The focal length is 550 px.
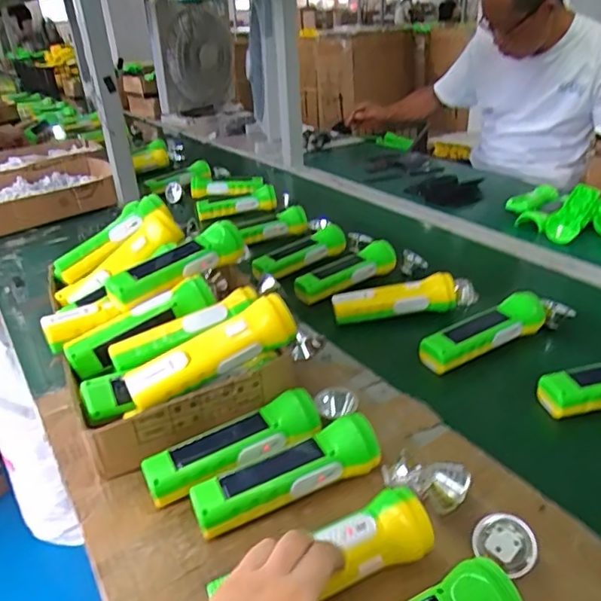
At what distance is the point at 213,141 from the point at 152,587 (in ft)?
5.184

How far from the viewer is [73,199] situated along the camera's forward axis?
113.7 cm

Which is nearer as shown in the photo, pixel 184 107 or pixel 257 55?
pixel 257 55

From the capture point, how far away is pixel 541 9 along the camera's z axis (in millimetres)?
1317

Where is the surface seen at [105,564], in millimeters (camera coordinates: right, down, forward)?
(-156, 212, 440)

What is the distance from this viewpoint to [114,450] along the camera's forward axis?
0.497 metres

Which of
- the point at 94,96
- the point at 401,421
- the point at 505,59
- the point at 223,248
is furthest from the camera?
the point at 505,59

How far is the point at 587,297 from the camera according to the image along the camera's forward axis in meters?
0.932

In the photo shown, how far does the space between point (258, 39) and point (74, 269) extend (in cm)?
101.4

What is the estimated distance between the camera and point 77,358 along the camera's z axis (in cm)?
56.6

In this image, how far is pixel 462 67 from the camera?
171.8 centimetres

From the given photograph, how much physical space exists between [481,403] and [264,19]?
45.32 inches

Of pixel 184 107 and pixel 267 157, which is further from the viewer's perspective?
pixel 184 107

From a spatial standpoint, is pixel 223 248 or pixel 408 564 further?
pixel 223 248

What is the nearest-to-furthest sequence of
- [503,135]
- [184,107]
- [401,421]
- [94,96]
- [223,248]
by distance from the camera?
1. [401,421]
2. [223,248]
3. [94,96]
4. [503,135]
5. [184,107]

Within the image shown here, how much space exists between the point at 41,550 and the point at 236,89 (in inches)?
70.76

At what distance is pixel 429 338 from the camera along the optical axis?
651 mm

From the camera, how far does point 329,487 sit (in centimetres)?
48.5

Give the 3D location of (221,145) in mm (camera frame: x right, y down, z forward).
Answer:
(-266, -518, 1837)

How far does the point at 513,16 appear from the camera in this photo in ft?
4.402

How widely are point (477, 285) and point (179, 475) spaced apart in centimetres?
102.6

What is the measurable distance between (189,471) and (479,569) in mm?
243

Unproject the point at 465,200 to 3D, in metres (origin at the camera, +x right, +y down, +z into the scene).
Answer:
(0.344, -0.209, 1.149)
